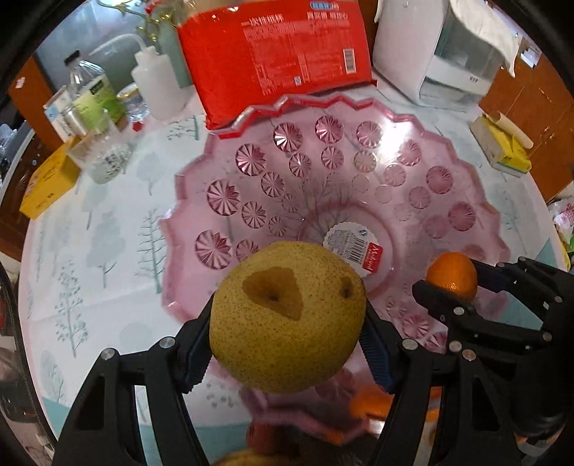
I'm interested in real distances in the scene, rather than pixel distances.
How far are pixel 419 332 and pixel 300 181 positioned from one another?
0.551ft

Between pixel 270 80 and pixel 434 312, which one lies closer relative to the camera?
pixel 434 312

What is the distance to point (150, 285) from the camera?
18.1 cm

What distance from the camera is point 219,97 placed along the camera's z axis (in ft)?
0.679

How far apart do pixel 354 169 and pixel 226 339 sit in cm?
19.6

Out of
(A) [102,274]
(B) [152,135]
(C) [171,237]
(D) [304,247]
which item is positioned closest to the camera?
(D) [304,247]

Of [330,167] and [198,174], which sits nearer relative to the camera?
[198,174]

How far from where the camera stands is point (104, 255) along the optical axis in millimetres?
192

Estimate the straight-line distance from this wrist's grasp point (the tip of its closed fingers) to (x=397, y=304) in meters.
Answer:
0.102

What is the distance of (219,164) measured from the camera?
0.162 m

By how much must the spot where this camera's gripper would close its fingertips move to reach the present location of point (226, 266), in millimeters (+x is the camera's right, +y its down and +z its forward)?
(-41, -18, 19)

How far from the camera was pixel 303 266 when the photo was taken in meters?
0.085

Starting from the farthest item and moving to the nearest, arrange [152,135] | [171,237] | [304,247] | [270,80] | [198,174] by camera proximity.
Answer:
1. [152,135]
2. [270,80]
3. [198,174]
4. [171,237]
5. [304,247]

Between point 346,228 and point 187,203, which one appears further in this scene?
point 346,228

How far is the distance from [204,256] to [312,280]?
0.088m

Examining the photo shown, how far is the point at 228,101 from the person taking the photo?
21.4 cm

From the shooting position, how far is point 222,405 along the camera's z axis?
0.471 feet

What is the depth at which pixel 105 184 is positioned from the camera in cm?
23.1

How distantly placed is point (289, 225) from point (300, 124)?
9.8 cm

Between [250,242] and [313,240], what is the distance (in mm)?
57

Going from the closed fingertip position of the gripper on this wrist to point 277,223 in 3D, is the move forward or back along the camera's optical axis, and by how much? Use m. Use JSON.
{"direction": "forward", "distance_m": 0.060}

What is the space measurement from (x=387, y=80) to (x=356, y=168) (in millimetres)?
305

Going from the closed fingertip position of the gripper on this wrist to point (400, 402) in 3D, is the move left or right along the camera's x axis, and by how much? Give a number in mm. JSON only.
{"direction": "right", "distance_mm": 34}

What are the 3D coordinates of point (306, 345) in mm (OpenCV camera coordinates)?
(7, 34, 67)

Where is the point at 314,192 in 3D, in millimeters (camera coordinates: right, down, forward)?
(27, -49, 207)

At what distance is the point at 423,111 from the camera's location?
0.284 m

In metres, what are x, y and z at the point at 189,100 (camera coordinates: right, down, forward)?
(-0.164, -0.243, 0.292)
